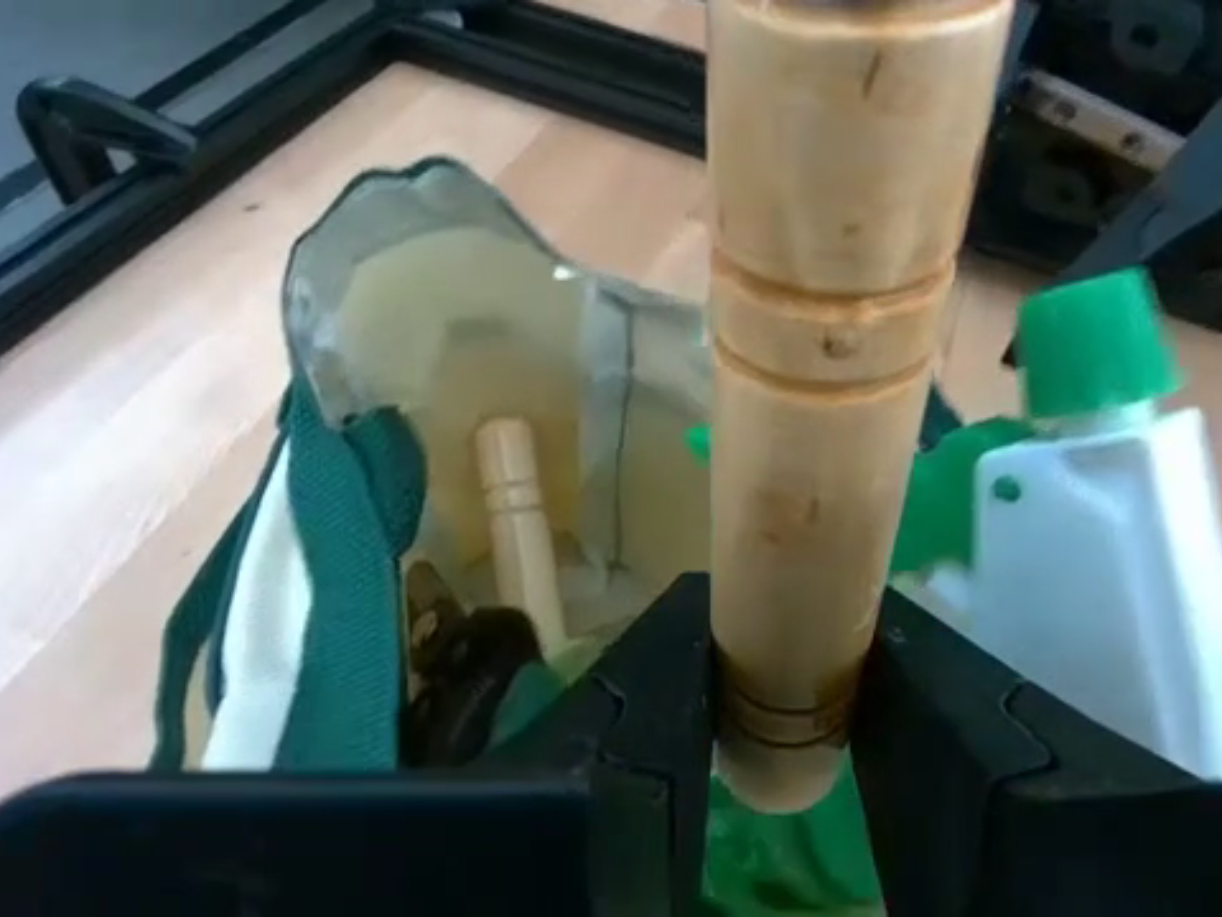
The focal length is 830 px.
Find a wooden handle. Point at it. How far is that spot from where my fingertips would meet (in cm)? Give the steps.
Where the fingertips would meet: pixel (774, 610), depth ~ 11.0 cm
Wooden handle: pixel (505, 447), depth ~ 22.2 cm
Forward = object depth - fingertip depth = 22.2 - 11.0 = 11.2 cm
Right of the fingertips ~ -6.2 cm
Down from the fingertips ~ -2.4 cm
Total distance = sqrt(forward**2 + right**2 + down**2) = sqrt(11.2**2 + (-6.2)**2 + (-2.4)**2) = 13.0 cm
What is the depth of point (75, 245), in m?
0.319
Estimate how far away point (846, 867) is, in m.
0.118
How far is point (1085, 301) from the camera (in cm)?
8.7
